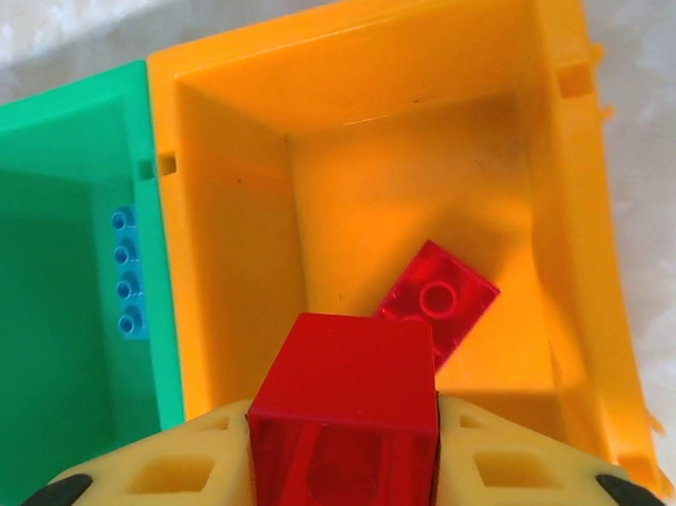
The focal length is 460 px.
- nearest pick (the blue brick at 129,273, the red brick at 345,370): the red brick
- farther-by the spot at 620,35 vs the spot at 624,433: 0.064 m
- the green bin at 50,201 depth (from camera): 0.227 m
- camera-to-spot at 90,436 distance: 0.232 m
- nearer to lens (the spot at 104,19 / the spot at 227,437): the spot at 227,437
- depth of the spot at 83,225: 0.242 m
